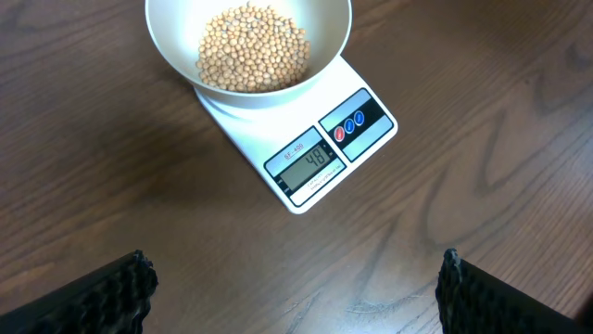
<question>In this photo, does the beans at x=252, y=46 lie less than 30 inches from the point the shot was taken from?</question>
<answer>Yes</answer>
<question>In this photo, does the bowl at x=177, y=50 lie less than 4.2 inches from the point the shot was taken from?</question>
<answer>No</answer>
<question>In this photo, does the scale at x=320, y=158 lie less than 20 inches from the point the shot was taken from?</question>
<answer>Yes</answer>
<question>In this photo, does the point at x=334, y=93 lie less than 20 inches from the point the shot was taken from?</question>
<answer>Yes</answer>
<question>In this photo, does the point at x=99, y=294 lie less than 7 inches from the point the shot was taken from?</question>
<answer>Yes</answer>
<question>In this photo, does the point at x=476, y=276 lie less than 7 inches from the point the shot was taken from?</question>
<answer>Yes</answer>
